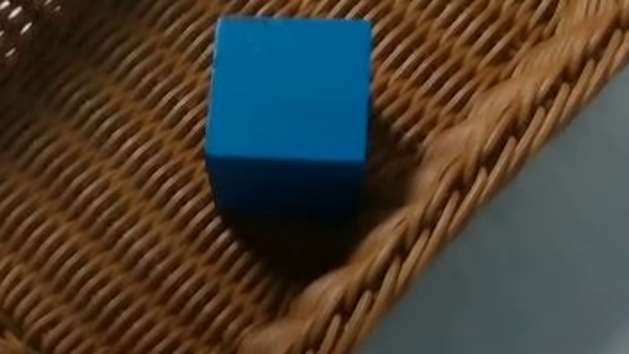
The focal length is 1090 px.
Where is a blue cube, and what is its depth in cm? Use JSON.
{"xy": [290, 93], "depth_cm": 33.8}
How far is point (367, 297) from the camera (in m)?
0.318
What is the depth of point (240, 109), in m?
0.338
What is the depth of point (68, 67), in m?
0.408
